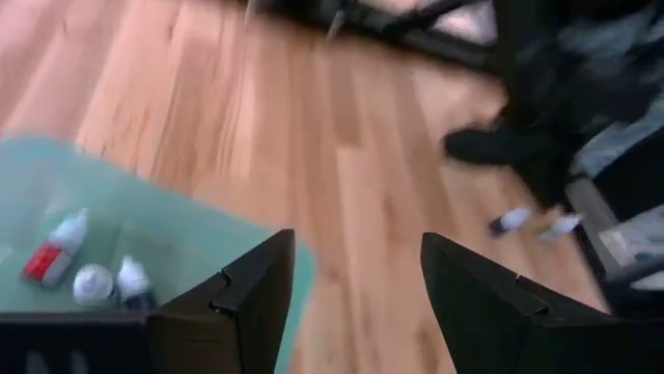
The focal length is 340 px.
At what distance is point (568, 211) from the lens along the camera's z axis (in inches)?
17.74

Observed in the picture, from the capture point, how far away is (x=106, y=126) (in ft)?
0.902

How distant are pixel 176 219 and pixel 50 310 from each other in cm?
9.1

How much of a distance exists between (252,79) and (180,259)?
8.26 inches

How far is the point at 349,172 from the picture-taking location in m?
0.346

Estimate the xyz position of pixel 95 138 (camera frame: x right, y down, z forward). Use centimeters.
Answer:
(-19.1, -4.2, 26.7)

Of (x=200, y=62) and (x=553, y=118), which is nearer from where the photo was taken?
(x=553, y=118)

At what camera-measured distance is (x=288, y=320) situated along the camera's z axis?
25.0cm

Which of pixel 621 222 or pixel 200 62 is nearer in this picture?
pixel 200 62

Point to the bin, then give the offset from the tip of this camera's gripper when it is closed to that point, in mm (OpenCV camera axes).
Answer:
(72, 259), offset (-183, 26, 110)

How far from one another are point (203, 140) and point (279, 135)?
73mm

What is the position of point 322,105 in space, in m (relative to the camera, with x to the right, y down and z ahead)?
(-0.014, -0.097, 0.383)

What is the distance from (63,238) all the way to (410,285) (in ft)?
0.868

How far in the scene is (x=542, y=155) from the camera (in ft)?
0.934

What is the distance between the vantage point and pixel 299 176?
1.055ft

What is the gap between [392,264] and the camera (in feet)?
1.013

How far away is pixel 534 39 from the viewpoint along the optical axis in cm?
25.7

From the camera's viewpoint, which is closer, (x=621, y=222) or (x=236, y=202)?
(x=236, y=202)
